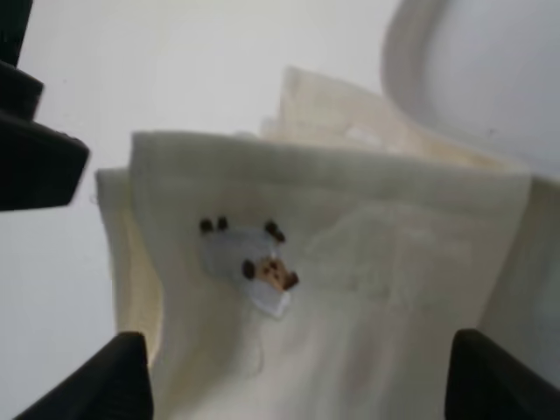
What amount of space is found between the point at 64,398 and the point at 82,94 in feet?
0.986

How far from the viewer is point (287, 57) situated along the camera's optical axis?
0.762ft

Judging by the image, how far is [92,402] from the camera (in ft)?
0.288

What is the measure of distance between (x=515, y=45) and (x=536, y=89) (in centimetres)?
1.8

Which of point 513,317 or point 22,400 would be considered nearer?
point 513,317

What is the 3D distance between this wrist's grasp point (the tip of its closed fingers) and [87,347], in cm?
26.2

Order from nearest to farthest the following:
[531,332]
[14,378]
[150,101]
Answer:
1. [531,332]
2. [150,101]
3. [14,378]

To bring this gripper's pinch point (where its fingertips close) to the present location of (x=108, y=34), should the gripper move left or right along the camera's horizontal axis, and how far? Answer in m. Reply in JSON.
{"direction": "left", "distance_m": 0.110}

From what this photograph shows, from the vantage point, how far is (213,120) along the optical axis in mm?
265

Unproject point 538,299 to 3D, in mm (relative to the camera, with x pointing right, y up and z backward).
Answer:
(78, -27, -165)

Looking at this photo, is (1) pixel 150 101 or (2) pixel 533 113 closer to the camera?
(2) pixel 533 113

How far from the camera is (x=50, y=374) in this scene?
38.0cm

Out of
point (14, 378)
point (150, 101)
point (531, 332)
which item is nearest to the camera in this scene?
point (531, 332)

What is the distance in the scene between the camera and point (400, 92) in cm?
20.1

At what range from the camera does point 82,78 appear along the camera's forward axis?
13.90 inches

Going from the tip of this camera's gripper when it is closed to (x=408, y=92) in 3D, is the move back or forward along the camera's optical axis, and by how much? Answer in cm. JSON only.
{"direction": "forward", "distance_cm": 8.0}

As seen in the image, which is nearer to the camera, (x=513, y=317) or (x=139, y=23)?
(x=513, y=317)

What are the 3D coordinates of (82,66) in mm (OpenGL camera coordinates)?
(-131, 96, -353)

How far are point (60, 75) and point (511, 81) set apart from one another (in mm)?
303

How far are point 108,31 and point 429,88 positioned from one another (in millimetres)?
222

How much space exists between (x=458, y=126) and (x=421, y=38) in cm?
3.7

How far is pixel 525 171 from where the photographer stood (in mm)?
170

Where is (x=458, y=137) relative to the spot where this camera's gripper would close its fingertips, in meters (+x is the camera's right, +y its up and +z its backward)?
(0.059, 0.056, -0.067)

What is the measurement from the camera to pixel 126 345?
10.8 cm

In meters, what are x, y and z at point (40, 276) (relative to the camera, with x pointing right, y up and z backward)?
(-0.175, -0.047, -0.390)

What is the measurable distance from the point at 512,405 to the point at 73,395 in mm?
73

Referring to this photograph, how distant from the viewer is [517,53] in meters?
0.182
